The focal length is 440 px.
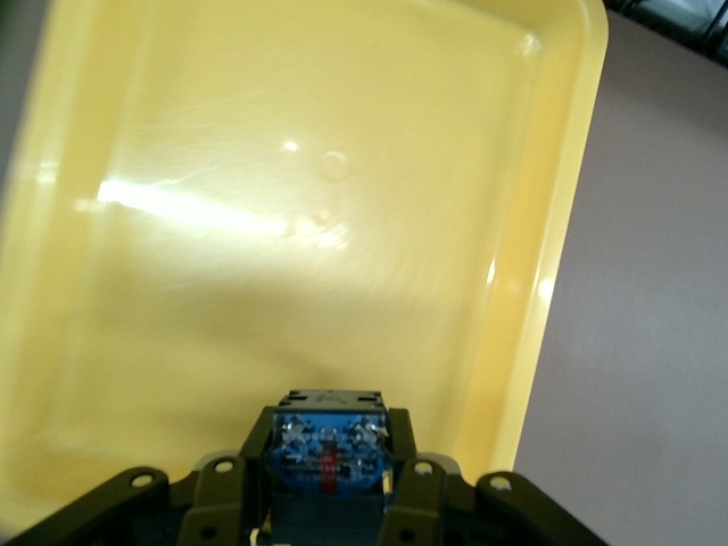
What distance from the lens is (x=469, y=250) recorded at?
0.264 meters

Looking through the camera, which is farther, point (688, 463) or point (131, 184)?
point (688, 463)

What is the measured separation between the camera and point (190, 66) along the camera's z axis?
0.727 ft

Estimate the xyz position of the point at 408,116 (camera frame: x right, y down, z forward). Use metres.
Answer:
(0.024, -0.090, 0.251)

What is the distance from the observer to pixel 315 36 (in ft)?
0.776

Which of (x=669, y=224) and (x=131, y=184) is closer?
(x=131, y=184)

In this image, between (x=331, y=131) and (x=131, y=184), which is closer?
(x=131, y=184)

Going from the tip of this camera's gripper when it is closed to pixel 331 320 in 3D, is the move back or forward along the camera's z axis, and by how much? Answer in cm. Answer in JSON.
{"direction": "forward", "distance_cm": 8.1}

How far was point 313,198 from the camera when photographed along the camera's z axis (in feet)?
0.786

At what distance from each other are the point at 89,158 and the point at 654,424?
1.249 feet

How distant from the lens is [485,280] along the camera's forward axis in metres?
0.267

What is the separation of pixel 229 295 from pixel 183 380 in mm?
50

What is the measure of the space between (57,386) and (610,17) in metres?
0.388

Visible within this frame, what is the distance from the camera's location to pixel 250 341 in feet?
0.769

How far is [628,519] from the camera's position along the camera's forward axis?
301 millimetres

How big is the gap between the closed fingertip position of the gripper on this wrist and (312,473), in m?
0.038

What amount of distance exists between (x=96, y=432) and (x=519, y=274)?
238mm

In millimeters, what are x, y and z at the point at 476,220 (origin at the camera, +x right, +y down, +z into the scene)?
(65, -33, 264)

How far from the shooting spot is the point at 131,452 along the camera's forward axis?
221 mm

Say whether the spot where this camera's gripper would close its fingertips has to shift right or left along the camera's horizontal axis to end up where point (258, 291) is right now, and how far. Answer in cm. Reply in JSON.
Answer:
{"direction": "left", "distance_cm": 4.7}

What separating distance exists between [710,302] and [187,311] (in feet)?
1.152

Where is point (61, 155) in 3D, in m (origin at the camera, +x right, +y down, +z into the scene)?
(-0.132, -0.052, 0.188)

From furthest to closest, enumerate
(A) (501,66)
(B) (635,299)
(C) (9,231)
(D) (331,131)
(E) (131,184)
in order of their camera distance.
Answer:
(B) (635,299), (A) (501,66), (D) (331,131), (E) (131,184), (C) (9,231)

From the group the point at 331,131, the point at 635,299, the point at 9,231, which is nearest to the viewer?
the point at 9,231

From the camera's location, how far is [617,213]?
11.45 inches

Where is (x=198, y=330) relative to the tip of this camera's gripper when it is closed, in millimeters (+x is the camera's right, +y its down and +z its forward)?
(-77, -31, 64)

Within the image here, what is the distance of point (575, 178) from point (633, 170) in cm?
8.1
